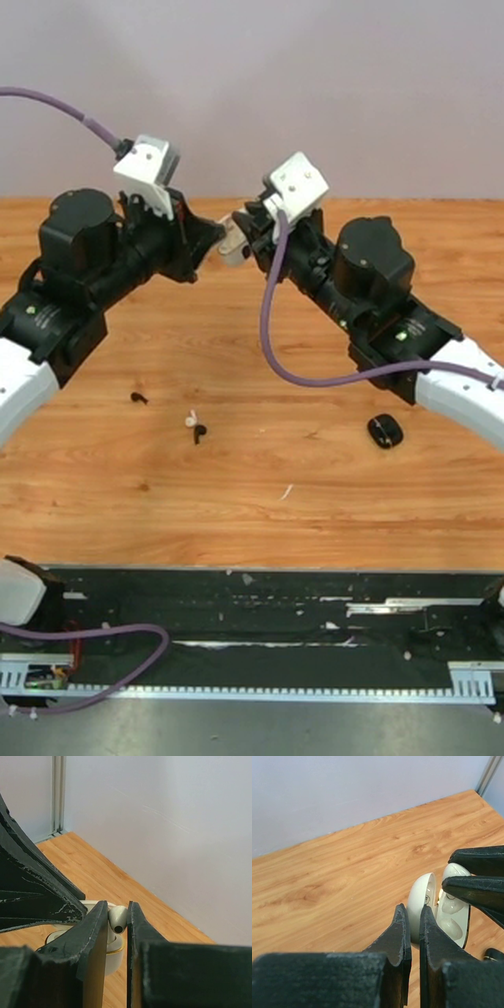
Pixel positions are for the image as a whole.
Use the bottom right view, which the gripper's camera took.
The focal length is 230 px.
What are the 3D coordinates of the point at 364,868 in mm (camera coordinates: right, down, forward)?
(-31, -32, 589)

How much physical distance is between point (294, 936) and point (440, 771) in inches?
23.09

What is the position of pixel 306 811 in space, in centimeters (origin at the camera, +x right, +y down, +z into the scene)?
(-15.9, -16.0, 55.5)

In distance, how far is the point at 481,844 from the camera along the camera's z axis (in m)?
0.662

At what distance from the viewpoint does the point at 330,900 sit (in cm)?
53.8

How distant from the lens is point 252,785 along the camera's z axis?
45.6 cm

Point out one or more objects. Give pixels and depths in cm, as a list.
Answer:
- open white case [452,914]: 14.2 cm

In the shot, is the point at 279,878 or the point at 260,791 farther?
the point at 279,878

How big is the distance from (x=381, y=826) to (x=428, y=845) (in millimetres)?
150

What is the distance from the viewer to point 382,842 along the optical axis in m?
0.638

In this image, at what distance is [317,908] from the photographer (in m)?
0.528

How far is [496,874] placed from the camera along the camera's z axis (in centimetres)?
12.3

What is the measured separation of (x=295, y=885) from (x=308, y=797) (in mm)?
197

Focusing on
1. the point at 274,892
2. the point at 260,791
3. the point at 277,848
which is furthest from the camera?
the point at 277,848

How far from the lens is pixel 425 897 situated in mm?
140

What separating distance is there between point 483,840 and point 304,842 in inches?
20.30

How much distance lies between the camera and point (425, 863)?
0.609 m

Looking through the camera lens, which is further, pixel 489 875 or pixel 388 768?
pixel 388 768
